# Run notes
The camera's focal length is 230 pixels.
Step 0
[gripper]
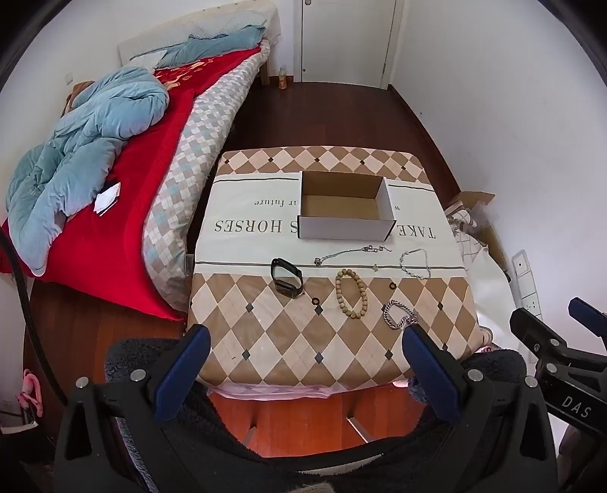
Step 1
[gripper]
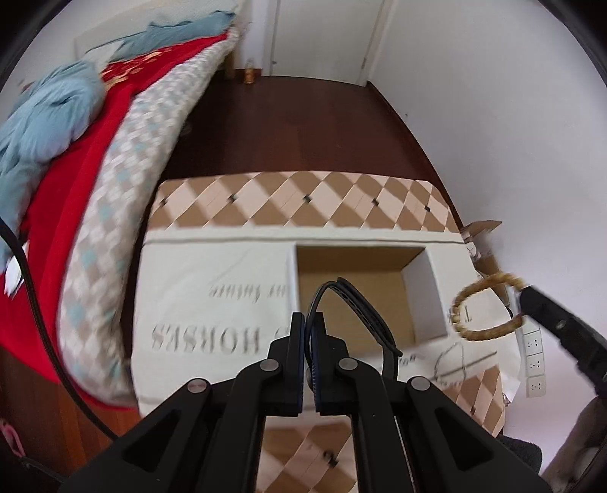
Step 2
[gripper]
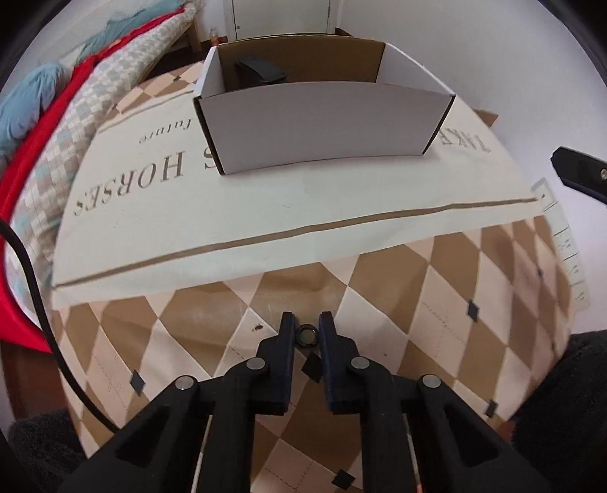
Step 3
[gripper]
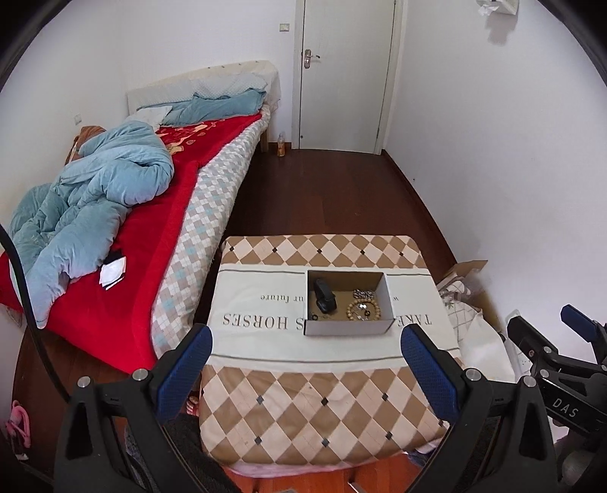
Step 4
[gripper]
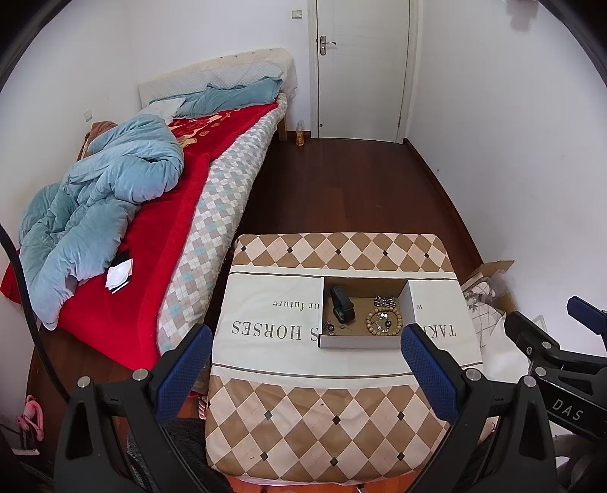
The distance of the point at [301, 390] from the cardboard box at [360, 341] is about 0.140 m.
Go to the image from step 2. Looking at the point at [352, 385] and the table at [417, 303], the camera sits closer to the point at [352, 385].
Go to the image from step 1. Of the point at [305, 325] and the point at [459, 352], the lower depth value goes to the point at [305, 325].
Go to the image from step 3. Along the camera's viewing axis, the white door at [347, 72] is 1.589 m out.
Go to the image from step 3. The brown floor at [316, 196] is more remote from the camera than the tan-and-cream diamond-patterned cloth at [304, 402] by 1.251 m.
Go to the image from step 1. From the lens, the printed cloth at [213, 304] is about 0.274 m away.
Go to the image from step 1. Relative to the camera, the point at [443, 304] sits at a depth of 0.241 m.
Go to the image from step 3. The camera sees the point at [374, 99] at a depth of 1.781 m.
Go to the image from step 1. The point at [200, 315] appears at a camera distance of 0.265 m.
